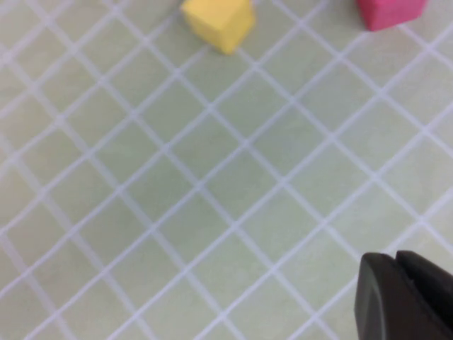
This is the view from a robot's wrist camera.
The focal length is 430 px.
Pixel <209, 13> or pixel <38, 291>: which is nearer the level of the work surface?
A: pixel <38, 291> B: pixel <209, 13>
A
